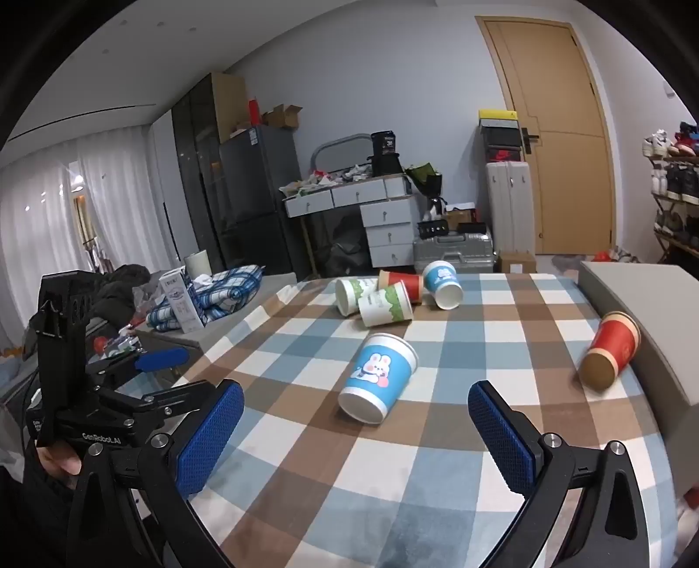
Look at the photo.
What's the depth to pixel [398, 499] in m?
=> 0.18 m
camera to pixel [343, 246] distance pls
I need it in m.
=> 2.00 m
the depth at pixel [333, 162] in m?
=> 2.05 m
